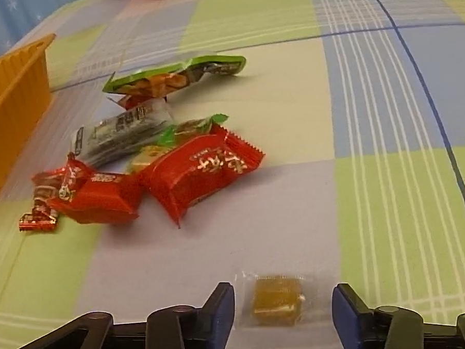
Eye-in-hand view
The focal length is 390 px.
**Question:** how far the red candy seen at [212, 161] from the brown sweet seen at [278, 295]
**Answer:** roughly 9 centimeters

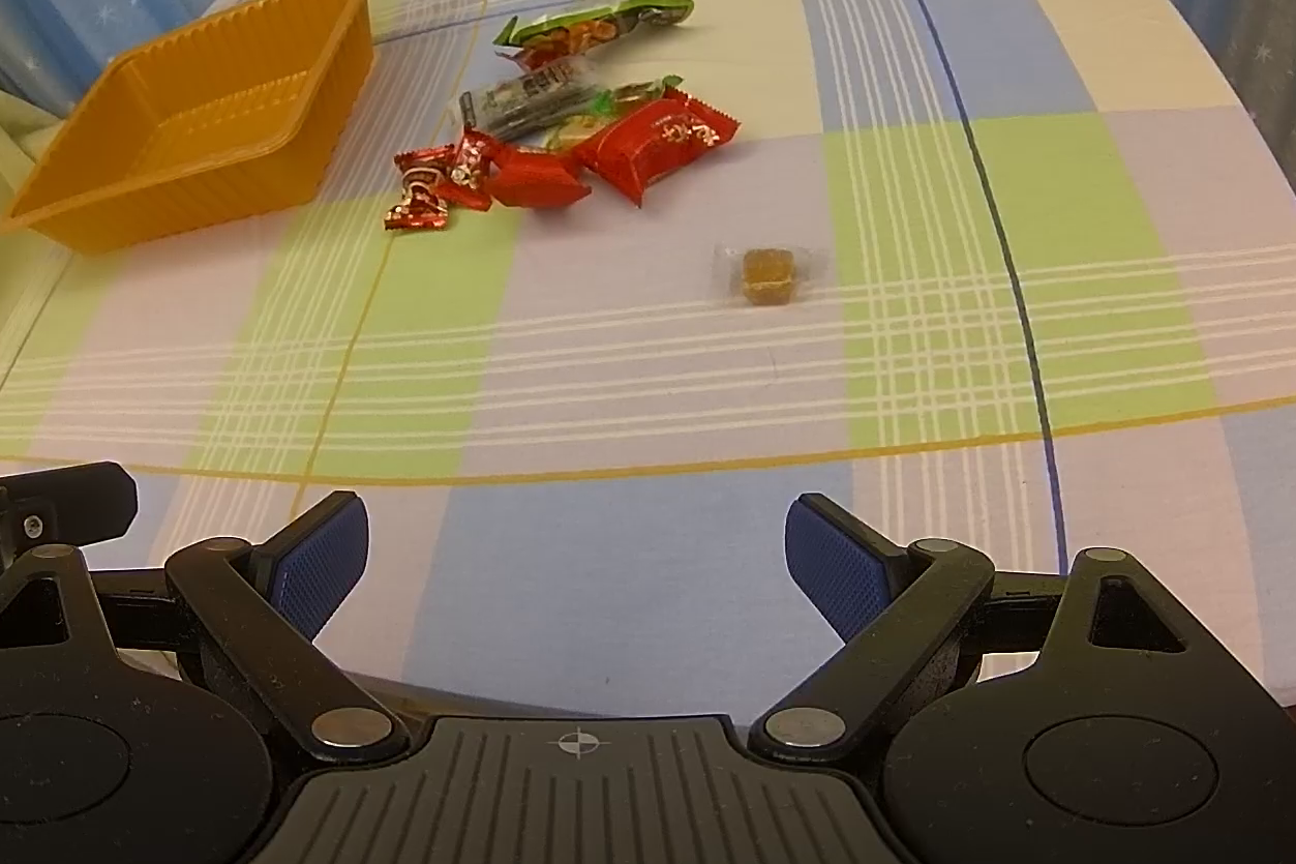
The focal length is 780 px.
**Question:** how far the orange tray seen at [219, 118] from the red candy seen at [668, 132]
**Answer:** roughly 39 centimeters

